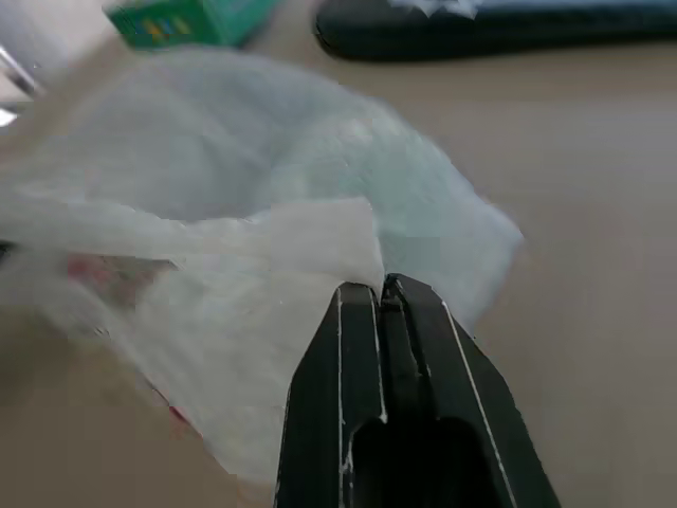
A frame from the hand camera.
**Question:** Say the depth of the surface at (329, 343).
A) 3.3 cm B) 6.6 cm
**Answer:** B)

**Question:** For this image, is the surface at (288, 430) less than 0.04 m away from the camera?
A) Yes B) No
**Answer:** B)

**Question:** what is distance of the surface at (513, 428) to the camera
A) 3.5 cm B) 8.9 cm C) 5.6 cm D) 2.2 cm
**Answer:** C)

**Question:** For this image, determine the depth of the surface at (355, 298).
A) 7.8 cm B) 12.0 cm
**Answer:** A)

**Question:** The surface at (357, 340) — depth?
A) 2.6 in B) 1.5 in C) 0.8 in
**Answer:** A)

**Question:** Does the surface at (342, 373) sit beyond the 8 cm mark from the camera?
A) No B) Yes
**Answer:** A)

